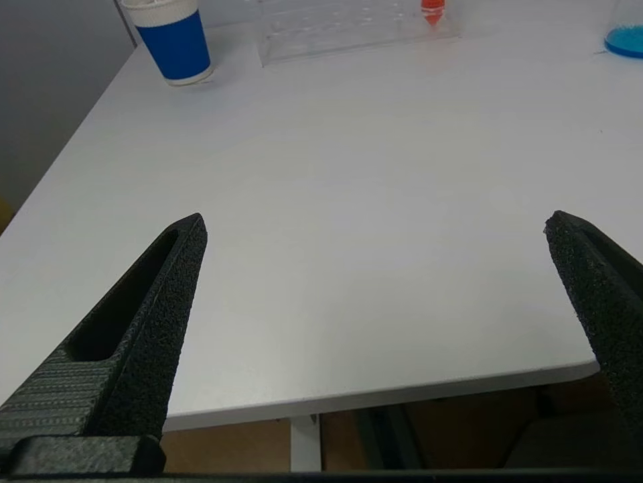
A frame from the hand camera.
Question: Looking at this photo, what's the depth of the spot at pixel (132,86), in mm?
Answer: 547 mm, roughly.

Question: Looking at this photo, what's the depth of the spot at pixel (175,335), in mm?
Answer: 100 mm, roughly.

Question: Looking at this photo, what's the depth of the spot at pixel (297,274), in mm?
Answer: 281 mm, roughly.

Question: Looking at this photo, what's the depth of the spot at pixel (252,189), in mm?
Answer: 352 mm, roughly.

